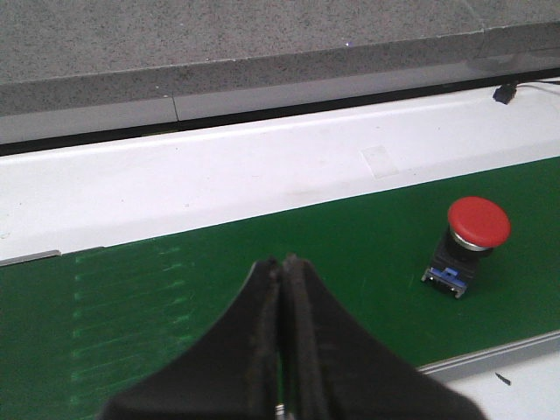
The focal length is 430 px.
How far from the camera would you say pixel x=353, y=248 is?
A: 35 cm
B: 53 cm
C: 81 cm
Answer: A
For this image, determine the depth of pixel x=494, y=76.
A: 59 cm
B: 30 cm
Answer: A
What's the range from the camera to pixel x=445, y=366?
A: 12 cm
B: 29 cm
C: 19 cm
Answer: B
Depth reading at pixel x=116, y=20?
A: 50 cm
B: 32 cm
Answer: A
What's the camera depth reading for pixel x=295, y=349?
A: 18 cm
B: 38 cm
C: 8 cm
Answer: C
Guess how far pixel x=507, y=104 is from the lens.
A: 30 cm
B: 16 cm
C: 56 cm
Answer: C
